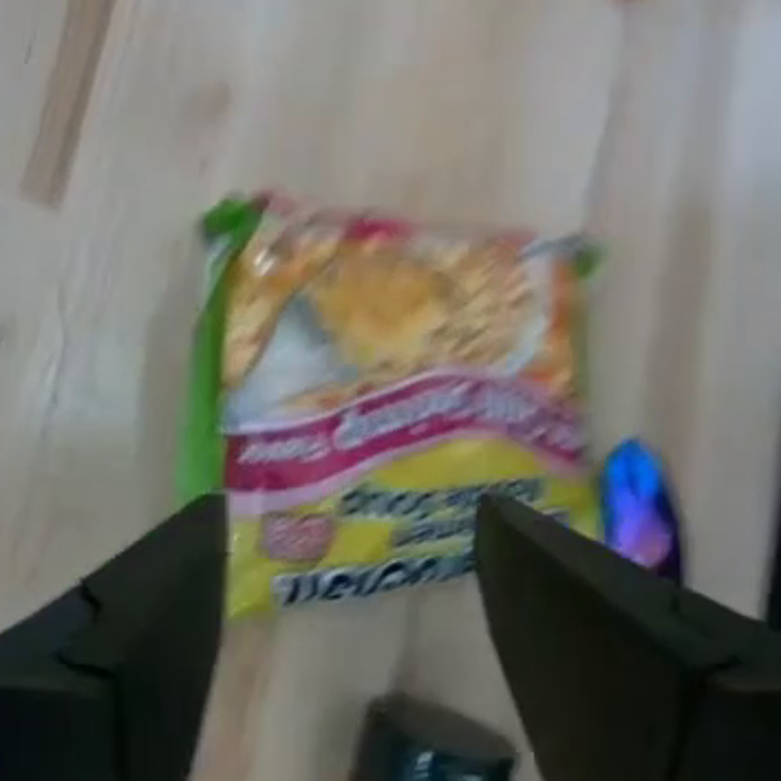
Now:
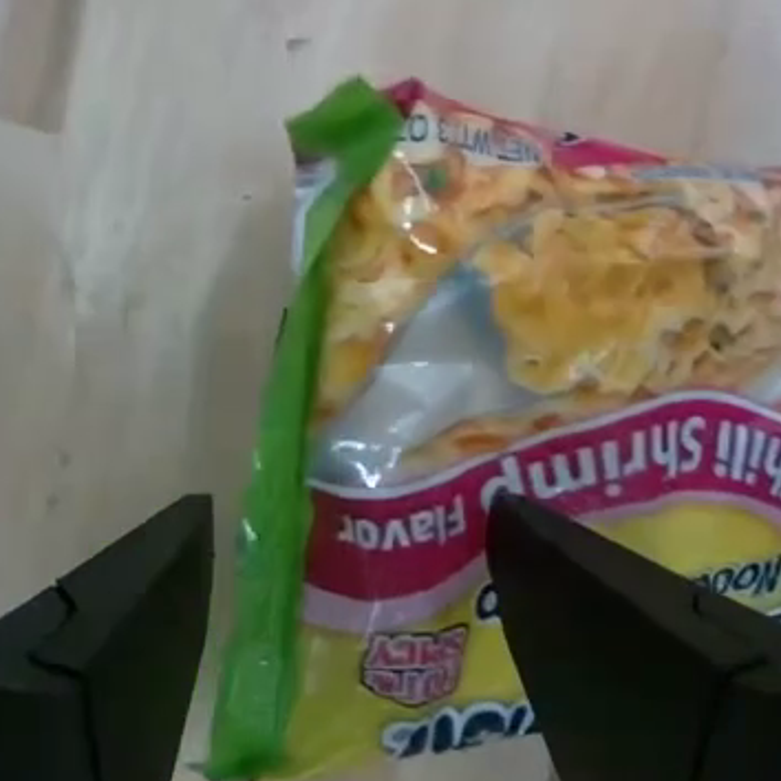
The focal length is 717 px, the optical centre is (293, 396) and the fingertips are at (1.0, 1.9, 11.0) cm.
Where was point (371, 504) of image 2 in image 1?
[260, 437]
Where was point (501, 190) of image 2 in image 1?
[319, 251]
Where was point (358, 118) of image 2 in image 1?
[236, 214]
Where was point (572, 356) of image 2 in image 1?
[373, 347]
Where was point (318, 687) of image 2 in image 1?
[236, 556]
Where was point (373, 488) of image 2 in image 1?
[261, 428]
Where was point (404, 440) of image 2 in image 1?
[277, 398]
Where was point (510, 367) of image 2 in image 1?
[337, 354]
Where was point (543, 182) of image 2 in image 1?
[344, 245]
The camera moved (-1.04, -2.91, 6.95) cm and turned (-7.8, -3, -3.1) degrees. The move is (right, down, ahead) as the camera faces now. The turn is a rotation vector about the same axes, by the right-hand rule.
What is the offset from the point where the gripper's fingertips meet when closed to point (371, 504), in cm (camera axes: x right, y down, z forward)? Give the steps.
Match in image 1: (260, 437)
Lens distortion: small
Without the rotation = (260, 437) rotated by (7.8, 3, 3.1) degrees = (298, 338)
Shift in y = 338 - 504 = -166 px
Pixels from centre = 338 - 396 = -58 px
Depth = (focal length · move down - pixels from centre · move ahead) / shift = (717 · (-2.91) - (-58) · 6.95) / (-166) = (-2086.47 - (-403.1)) / (-166) = -1683.37 / (-166) = 10.1 cm
Right of the camera = (x - centre x) · depth / focal length = (371 - 293) · 10.1 / 717 = 1.1 cm
Down from the camera = (y - centre y) · depth / focal length = (504 - 396) · 10.1 / 717 = 1.5 cm
From the fingertips = (right, down, depth) - fingertips = (1.1, 1.5, 10.1) - (1.0, 1.9, 11.0) = (0.1, -0.4, -0.9) cm
Between the fingers? yes
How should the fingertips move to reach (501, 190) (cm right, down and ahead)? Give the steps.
Match in image 1: (319, 251)
Lens distortion: small
Without the rotation = (319, 251) rotated by (7.8, 3, 3.1) degrees = (369, 148)
Shift in x = 369 - 501 = -132 px
Pixels from centre = 369 - 293 = 76 px
Depth = (focal length · move right - pixels from centre · move ahead) / shift = (717 · (-1.04) - 76 · 6.95) / (-132) = (-745.68 - 528.2) / (-132) = -1273.88 / (-132) = 9.7 cm
Right of the camera = (x - centre x) · depth / focal length = (501 - 293) · 9.7 / 717 = 2.8 cm
Down from the camera = (y - centre y) · depth / focal length = (190 - 396) · 9.7 / 717 = -2.8 cm
From the fingertips = (right, down, depth) - fingertips = (2.8, -2.8, 9.7) - (1.0, 1.9, 11.0) = (1.8, -4.7, -1.3) cm
Between the fingers? no
